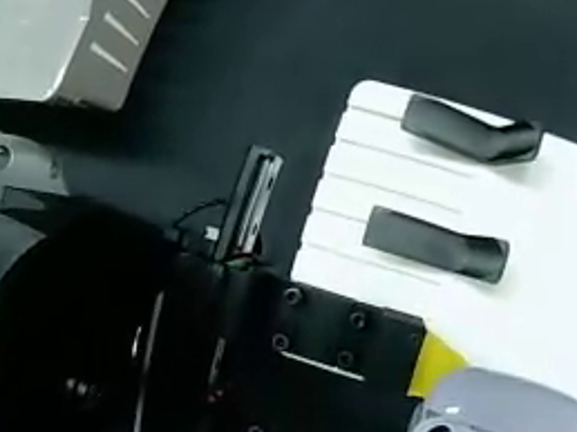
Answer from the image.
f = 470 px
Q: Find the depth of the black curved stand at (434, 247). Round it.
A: Around 21 centimetres
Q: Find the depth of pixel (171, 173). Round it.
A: Around 30 centimetres
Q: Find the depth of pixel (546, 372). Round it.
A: Around 21 centimetres
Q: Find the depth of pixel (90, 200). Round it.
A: Around 32 centimetres
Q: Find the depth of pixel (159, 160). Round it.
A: Around 31 centimetres
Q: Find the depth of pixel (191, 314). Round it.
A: Around 14 centimetres
